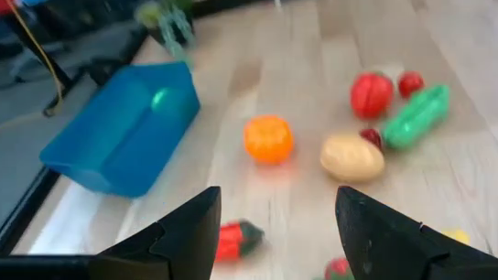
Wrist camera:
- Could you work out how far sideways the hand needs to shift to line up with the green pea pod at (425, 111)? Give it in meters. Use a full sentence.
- The TCP must translate sideways to align with the green pea pod at (425, 111), by 0.149 m right.
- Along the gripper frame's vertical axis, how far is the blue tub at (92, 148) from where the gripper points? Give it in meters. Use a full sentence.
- The gripper's vertical error to the blue tub at (92, 148), expressed in its own frame, is 0.079 m down.
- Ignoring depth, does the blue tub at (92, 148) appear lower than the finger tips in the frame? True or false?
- False.
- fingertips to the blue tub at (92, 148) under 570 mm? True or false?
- True
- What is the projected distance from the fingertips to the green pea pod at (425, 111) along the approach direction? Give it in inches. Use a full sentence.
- The fingertips would come level with the green pea pod at (425, 111) after a forward move of 6.9 in.
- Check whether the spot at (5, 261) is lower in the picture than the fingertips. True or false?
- True.
